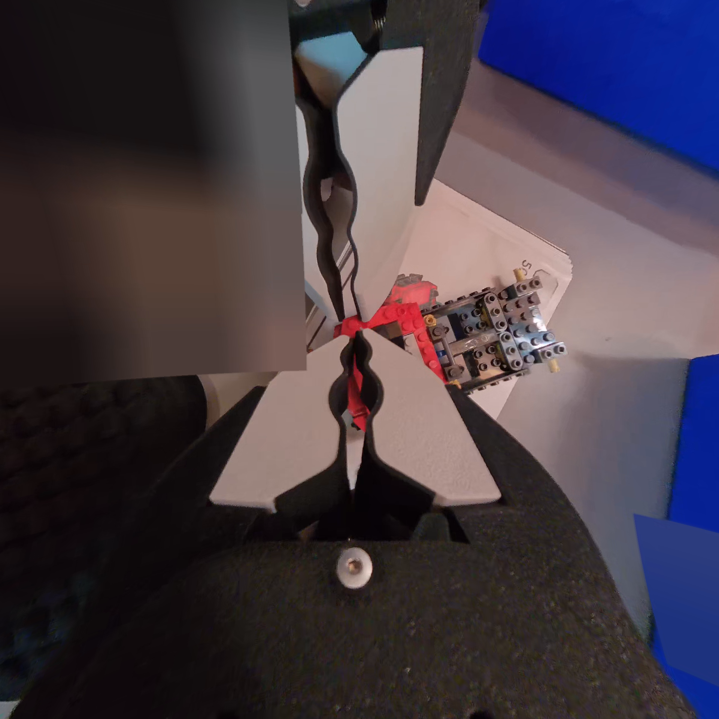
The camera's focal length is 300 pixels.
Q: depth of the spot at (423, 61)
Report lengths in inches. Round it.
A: I'd say 3 in.
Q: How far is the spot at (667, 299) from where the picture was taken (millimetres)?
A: The spot at (667, 299) sits about 198 mm away.
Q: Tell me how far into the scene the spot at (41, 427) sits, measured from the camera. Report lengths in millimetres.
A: 148 mm from the camera.
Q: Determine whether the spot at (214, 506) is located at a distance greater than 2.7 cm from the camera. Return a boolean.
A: True
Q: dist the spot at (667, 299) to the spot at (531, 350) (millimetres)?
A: I'd say 107 mm.
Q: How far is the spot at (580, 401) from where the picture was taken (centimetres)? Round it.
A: Maybe 19 cm.
